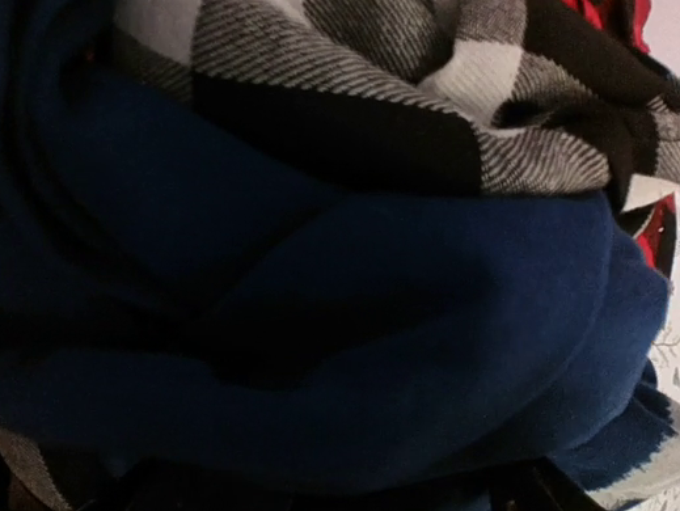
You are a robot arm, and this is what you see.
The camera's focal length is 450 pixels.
- the spot at pixel (x=624, y=80) distance from viewpoint (centimetres): 7
- depth at the spot at pixel (x=557, y=427) (centimetres): 6
- depth to the spot at pixel (x=490, y=30) (centimetres): 7
- the spot at pixel (x=495, y=70) depth from viewpoint (centimetres): 7
